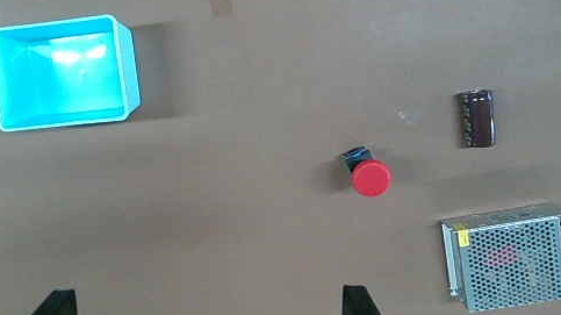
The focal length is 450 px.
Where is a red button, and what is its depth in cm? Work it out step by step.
Position in the image: (372, 176)
Edges: (352, 178), (390, 178)
Size in the image = 390 − 352 = 38 px
Physical size ≈ 3.9 cm
Distance = focal length × physical size ÷ size in the image = 450 × 3.9 ÷ 38 = 46.2 cm
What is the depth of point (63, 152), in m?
0.55
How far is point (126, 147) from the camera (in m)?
0.55
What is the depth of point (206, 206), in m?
0.55
